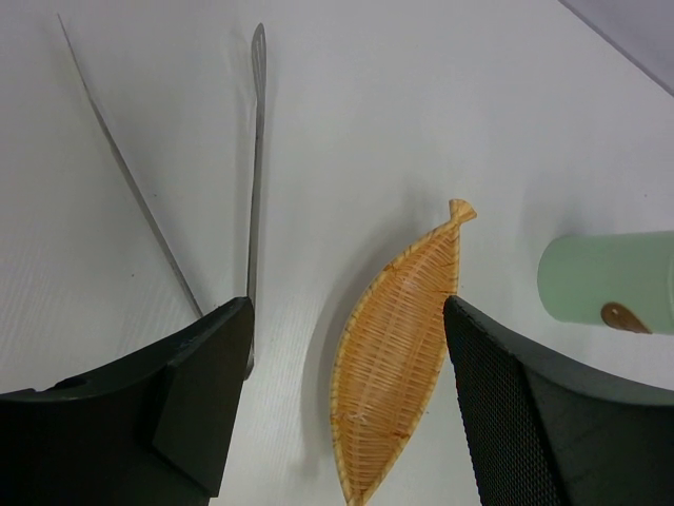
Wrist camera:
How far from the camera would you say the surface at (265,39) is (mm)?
350 millimetres.
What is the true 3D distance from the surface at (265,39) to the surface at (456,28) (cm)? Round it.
22 centimetres.
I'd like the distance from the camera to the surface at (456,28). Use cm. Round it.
45 centimetres.
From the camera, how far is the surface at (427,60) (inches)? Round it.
17 inches.
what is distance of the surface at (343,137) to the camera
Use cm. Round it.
38 centimetres.
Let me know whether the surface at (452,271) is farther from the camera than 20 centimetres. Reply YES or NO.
YES.
